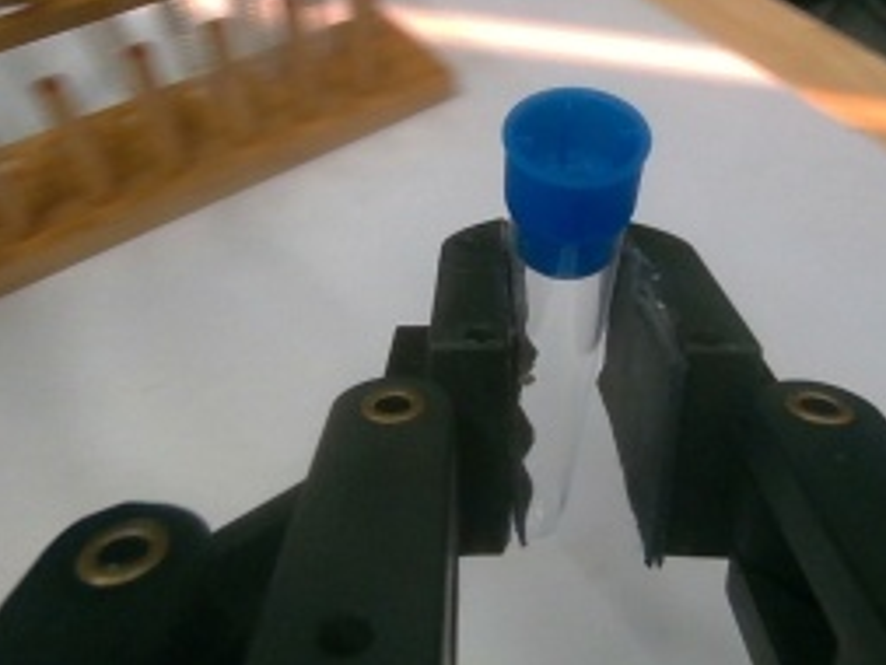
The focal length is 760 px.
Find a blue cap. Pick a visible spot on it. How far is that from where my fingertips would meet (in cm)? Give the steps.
Where the fingertips would meet: at (545, 291), depth ≈ 11.2 cm
Blue cap: at (576, 134), depth ≈ 6.9 cm
Ahead = object depth − fingertip depth = 6.9 − 11.2 = -4.3 cm
Right of the fingertips ≈ -0.1 cm
Down from the fingertips ≈ -1.7 cm
Total distance = √(ahead² + right² + down²) = √((-4.3)² + (-0.1)² + (-1.7)²) = 4.6 cm
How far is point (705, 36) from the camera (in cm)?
41.7
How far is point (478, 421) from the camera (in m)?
0.076
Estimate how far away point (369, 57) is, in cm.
34.0
